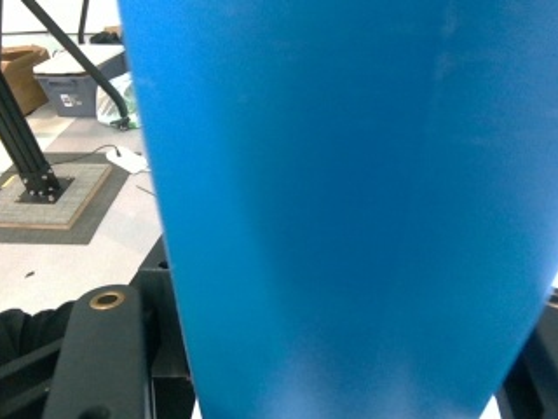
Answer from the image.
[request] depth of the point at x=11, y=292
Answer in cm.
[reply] Roughly 129.9 centimetres
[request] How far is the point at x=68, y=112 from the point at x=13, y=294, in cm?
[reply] Roughly 168.4 centimetres
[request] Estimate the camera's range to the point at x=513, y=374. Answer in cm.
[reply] Roughly 7.3 centimetres
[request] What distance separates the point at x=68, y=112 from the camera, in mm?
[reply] Roughly 2572 millimetres
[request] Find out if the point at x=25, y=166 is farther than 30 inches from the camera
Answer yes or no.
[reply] Yes
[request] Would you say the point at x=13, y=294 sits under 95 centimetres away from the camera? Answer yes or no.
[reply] No
